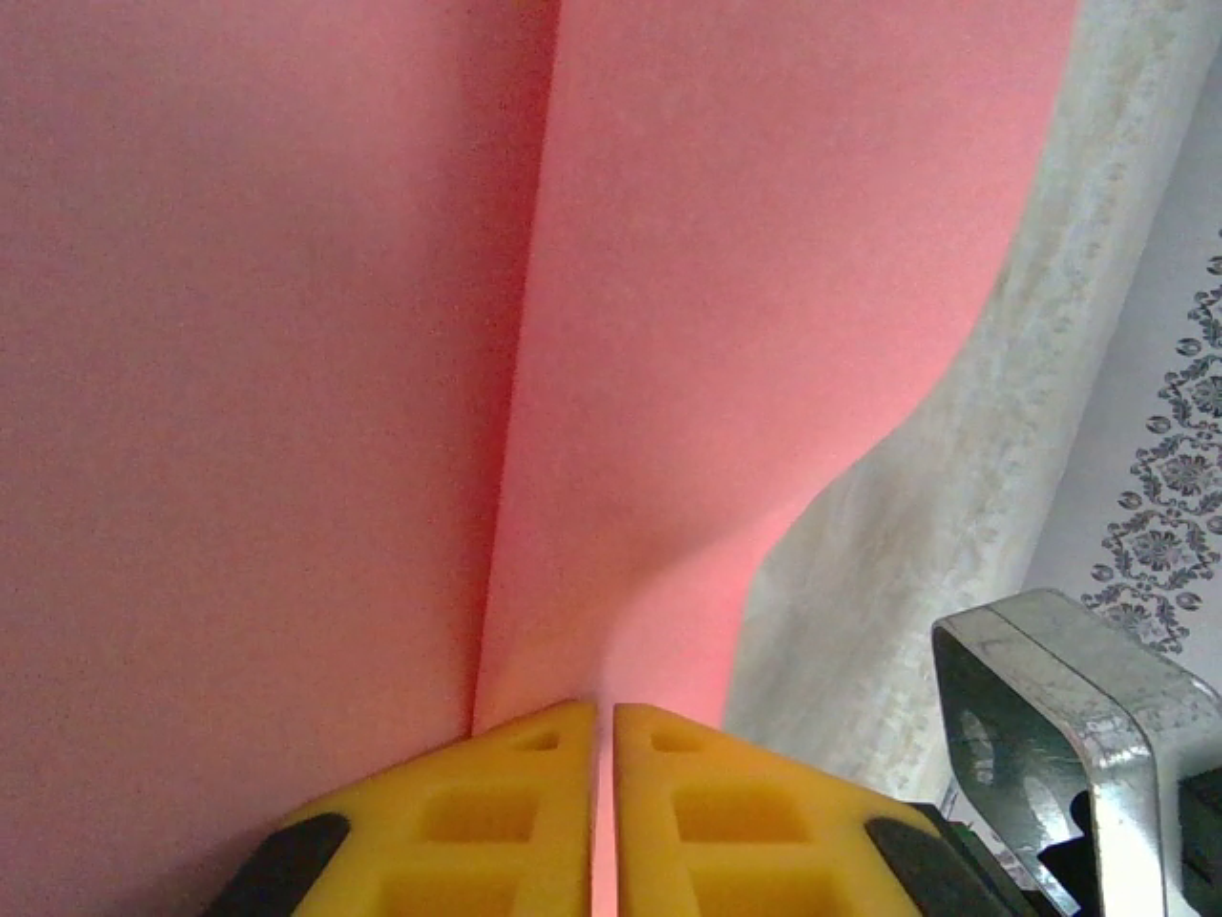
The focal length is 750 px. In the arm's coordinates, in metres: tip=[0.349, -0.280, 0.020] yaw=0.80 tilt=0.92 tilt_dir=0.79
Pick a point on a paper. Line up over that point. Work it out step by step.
Paper: pixel (764, 287)
Going straight down, the gripper lands at: (569, 718)
Error right in the picture ≈ 0.038 m
Error up in the picture ≈ 0.048 m
Picture right, in the arm's axes = (cos(yaw), sin(yaw)) = (cos(0.80), sin(0.80)) = (0.697, 0.717)
Picture up, in the arm's axes = (-sin(yaw), cos(yaw)) = (-0.717, 0.697)
Move = error right · picture right + error up · picture up = 0.038 · (0.697, 0.717) + 0.048 · (-0.717, 0.697) = (-0.008, 0.061) m
Target = tip + move = (0.349, -0.280) + (-0.008, 0.061) = (0.341, -0.219) m
Distance to move = √((-0.008)² + 0.061²) = 0.062 m
Lined up to begin with (within 0.02 m)? 0.062 ≥ 0.02, so no
